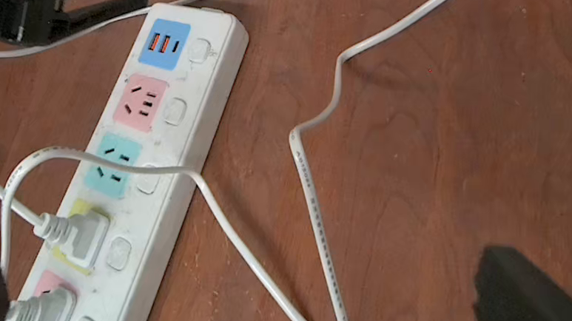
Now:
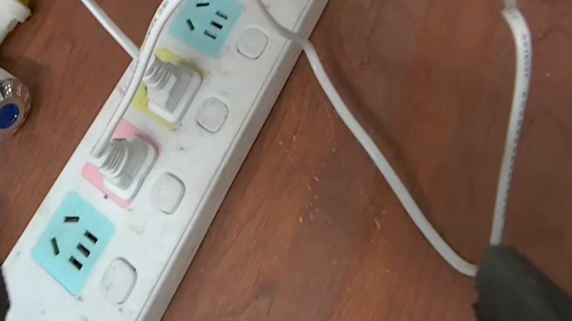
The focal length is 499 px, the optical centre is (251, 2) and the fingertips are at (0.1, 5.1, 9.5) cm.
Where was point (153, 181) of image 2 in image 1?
out of view
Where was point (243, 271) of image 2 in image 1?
out of view
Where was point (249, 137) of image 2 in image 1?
[157, 265]
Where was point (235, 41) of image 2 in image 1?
[135, 180]
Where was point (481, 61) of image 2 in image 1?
[341, 154]
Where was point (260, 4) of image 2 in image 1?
[153, 141]
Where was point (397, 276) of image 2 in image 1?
out of view
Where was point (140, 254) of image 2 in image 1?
out of view
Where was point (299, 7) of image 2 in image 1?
[183, 139]
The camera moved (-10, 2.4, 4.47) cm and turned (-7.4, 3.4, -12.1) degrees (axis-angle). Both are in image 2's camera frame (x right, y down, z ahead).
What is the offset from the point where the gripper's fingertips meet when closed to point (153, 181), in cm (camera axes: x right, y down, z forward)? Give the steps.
Match in image 1: out of view, so can't triangulate
Estimated depth: about 24.3 cm
Right of the camera: about -4.8 cm
Down from the camera: about 8.2 cm
Offset = (right, down, depth) - fingertips = (-4.8, 8.2, 24.3) - (0.1, 5.1, 9.5) = (-4.9, 3.1, 14.8) cm
Would the fingertips close on that exact spot? no
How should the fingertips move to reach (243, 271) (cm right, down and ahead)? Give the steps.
Match in image 1: out of view, so can't triangulate
Estimated depth: about 24.8 cm
Right of the camera: about -0.4 cm
Down from the camera: about 12.5 cm
Offset = (right, down, depth) - fingertips = (-0.4, 12.5, 24.8) - (0.1, 5.1, 9.5) = (-0.5, 7.4, 15.3) cm
Would the fingertips close on that exact spot? no
